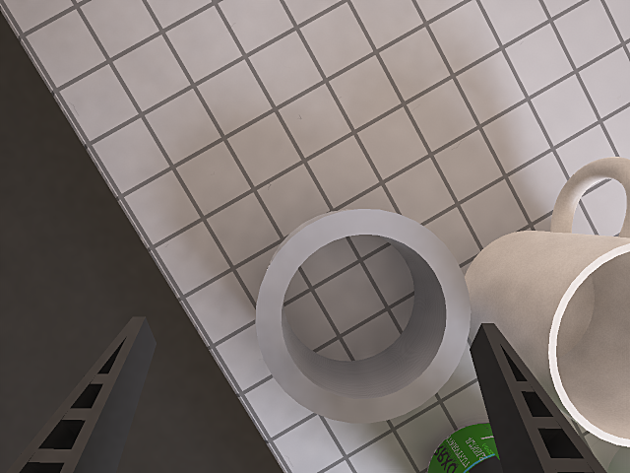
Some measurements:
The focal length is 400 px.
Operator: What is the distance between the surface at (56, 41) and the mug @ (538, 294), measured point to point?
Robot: Approximately 10.5 inches.
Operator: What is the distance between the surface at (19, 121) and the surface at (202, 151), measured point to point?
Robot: Approximately 8.7 inches.
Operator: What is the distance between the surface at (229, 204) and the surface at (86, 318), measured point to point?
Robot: Approximately 5.6 inches.
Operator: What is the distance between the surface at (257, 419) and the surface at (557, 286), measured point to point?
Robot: Approximately 6.7 inches.
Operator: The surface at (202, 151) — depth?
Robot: Approximately 8.7 inches.
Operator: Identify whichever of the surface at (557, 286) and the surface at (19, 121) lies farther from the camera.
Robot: The surface at (19, 121).
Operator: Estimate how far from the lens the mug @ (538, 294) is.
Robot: Approximately 6.6 inches.
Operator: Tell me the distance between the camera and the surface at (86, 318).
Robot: Approximately 10.9 inches.
